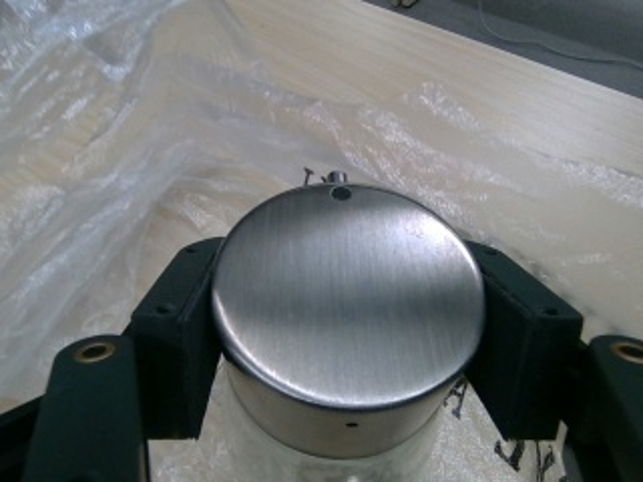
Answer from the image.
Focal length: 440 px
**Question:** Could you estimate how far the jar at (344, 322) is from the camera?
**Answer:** 2.6in.

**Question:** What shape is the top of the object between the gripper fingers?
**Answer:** The top of the object is round.

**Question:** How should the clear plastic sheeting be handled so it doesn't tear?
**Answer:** Lift it gently, without pulling hard.

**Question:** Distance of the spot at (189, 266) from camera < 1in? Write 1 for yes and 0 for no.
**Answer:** 0

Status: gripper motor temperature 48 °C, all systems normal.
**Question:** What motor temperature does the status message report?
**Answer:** 48 °C

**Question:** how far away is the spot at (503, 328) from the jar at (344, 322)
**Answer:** 1.1in.

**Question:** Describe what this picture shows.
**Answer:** A black gripper is closed around a round container with a brushed metal top, above a pale wooden surface covered with clear plastic sheeting.

